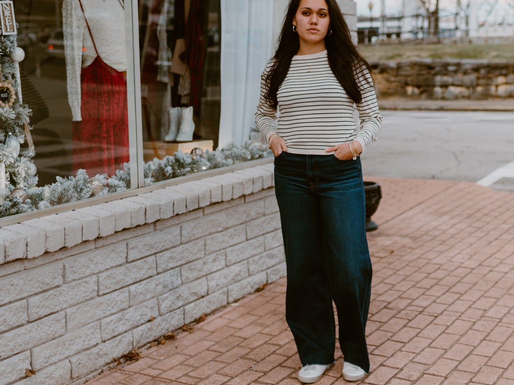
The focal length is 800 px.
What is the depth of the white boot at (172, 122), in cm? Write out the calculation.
Opposite edges: (175, 107), (170, 141)
Physical size ~ 23.6 cm
Size in the image = sqrt((175 - 170)**2 + (141 - 107)**2) = 34 px
Distance from the camera = focal length * physical size / size in the image = 800 * 23.6 / 34 = 555.3 cm
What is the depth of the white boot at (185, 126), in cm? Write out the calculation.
Opposite edges: (189, 106), (184, 141)
Physical size ~ 24.5 cm
Size in the image = sqrt((189 - 184)**2 + (141 - 106)**2) = 35 px
Distance from the camera = focal length * physical size / size in the image = 800 * 24.5 / 35 = 560.0 cm
